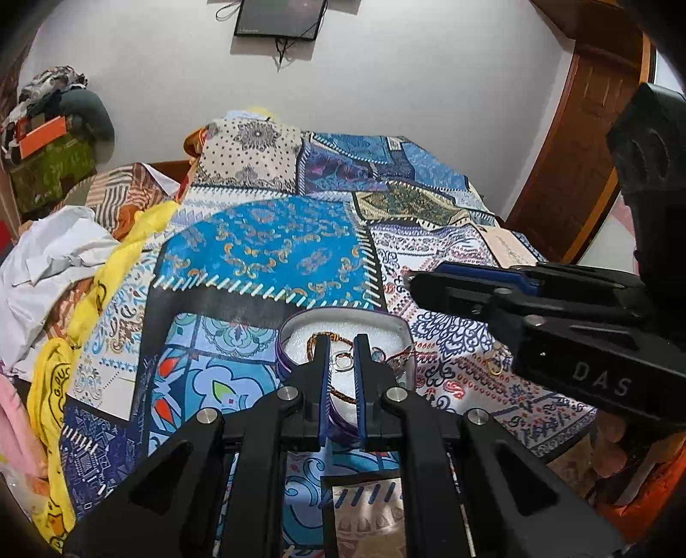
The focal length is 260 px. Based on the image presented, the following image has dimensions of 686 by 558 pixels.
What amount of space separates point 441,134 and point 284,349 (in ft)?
5.672

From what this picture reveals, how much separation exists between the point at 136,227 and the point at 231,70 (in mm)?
1098

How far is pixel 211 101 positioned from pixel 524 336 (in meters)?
1.501

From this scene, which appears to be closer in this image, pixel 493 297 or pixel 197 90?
pixel 493 297

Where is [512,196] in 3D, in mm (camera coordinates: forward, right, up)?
(1910, 1485, 710)

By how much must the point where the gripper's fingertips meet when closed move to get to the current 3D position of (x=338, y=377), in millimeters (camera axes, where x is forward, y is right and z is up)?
(32, -4, -31)

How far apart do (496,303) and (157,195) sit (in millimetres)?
927

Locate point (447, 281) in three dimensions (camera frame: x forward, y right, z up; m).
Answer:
(0.112, 0.047, -0.002)

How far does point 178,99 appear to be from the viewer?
0.923 m

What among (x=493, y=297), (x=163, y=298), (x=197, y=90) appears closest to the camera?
(x=493, y=297)

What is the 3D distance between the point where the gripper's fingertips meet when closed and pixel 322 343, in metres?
0.020

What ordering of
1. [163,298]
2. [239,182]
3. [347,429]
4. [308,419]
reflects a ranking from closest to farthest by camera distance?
[308,419] < [347,429] < [163,298] < [239,182]

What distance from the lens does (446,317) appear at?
8.83 inches

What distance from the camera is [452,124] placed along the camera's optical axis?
138.9 centimetres

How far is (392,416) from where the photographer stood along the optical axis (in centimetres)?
7.1

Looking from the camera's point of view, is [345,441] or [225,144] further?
[225,144]

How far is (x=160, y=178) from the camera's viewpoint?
665mm

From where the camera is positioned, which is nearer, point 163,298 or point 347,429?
point 347,429

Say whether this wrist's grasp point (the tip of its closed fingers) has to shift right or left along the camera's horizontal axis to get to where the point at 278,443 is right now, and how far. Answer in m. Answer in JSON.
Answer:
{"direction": "left", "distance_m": 0.017}

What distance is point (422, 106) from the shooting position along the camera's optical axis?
1278 mm

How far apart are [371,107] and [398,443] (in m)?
1.549

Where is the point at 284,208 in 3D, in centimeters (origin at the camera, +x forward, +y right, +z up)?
(34.9, -8.1, 9.3)

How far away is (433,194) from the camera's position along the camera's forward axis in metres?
0.539

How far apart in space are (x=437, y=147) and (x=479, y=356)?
5.526 ft

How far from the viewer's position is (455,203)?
609mm

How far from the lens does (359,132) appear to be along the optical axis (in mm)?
1347

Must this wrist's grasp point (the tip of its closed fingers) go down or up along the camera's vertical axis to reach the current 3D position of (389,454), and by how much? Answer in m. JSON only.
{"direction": "down", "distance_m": 0.081}
